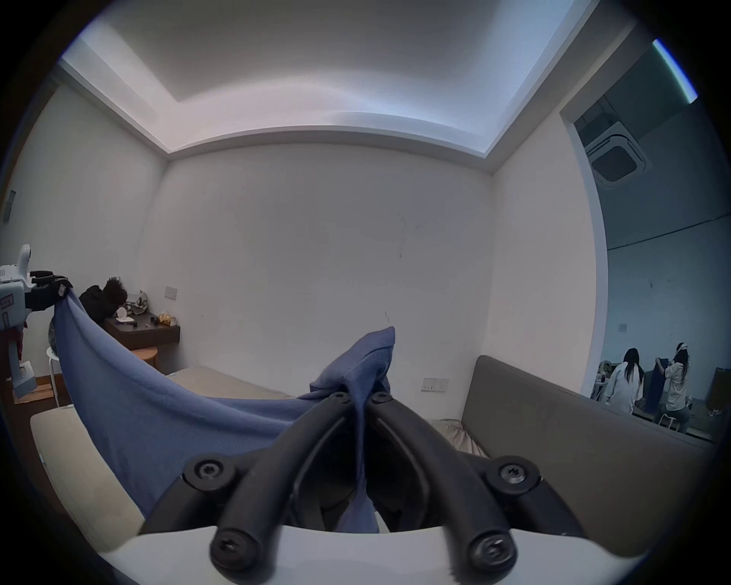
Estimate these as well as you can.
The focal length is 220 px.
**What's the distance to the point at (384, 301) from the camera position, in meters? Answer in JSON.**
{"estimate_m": 1.34}

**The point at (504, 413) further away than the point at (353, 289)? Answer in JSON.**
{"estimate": false}

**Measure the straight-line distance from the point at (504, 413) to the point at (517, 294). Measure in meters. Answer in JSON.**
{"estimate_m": 0.65}

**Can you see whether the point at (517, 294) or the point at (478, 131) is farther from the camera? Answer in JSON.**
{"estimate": "point at (478, 131)"}

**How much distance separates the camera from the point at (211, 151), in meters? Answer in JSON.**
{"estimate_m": 1.40}

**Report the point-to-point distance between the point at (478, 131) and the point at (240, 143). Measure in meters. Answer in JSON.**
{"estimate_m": 2.01}

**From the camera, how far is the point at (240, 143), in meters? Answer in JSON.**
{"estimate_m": 1.37}

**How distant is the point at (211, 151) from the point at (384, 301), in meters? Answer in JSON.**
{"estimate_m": 2.11}

